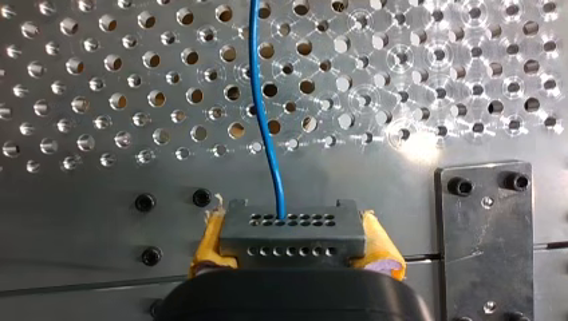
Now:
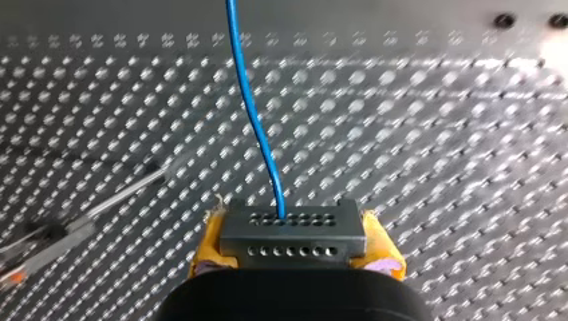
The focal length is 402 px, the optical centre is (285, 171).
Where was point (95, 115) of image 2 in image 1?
out of view
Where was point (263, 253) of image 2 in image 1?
moved
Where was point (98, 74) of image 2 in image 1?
out of view
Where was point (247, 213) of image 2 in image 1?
on the gripper
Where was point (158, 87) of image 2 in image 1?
out of view
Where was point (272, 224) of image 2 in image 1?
on the gripper
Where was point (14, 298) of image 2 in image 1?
out of view
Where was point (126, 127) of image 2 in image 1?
out of view
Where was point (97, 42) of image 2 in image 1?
out of view
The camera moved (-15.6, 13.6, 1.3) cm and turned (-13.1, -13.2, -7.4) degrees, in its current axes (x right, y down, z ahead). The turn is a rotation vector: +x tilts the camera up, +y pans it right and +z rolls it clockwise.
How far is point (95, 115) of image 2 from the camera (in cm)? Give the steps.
Same point in image 1: out of view, so can't triangulate
Depth by eye: about 33.5 cm
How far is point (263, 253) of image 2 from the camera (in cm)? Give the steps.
Same point in image 1: it moved, so can't triangulate
Depth by eye: about 11.3 cm
